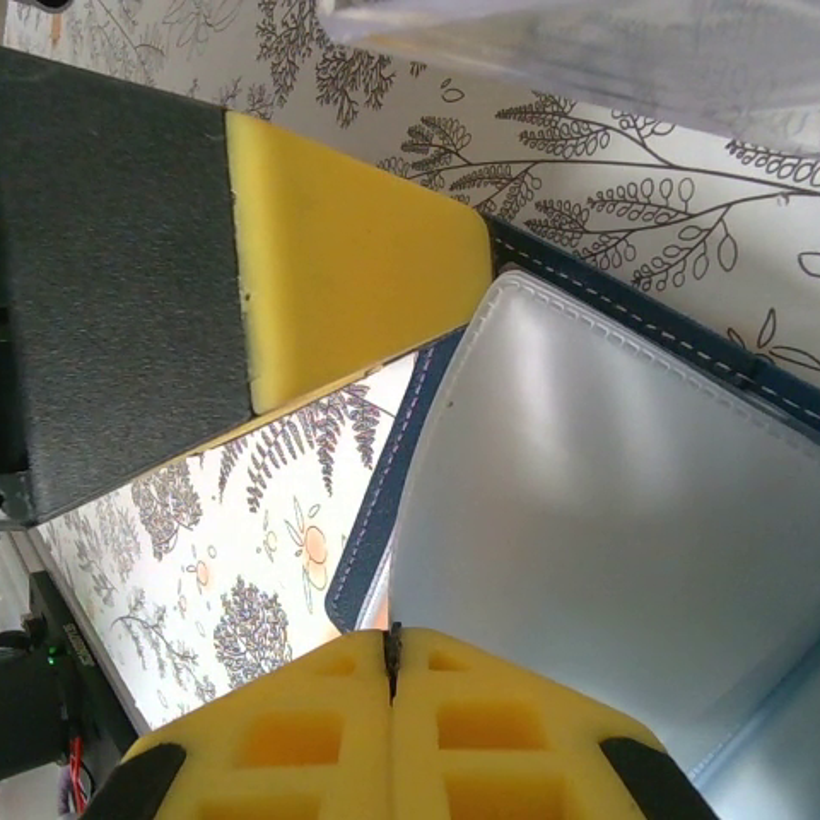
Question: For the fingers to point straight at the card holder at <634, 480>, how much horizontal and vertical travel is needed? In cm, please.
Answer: 3.8 cm to the right and 1.8 cm up.

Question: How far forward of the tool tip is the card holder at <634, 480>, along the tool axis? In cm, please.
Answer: ~2.0 cm.

